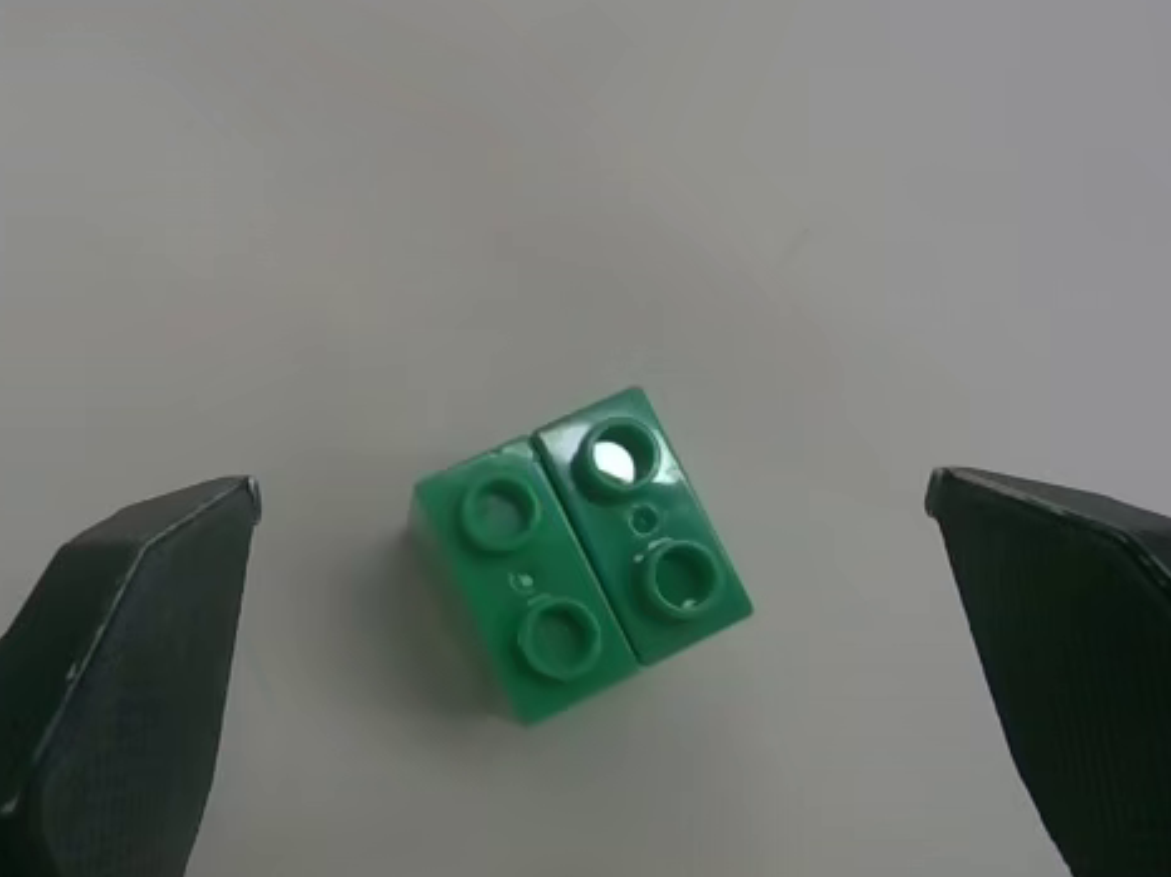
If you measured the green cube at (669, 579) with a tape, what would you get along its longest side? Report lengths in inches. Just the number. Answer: 1.4
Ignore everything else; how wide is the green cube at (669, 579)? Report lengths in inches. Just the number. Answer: 0.7
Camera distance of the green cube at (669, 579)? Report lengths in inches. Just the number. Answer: 5.2
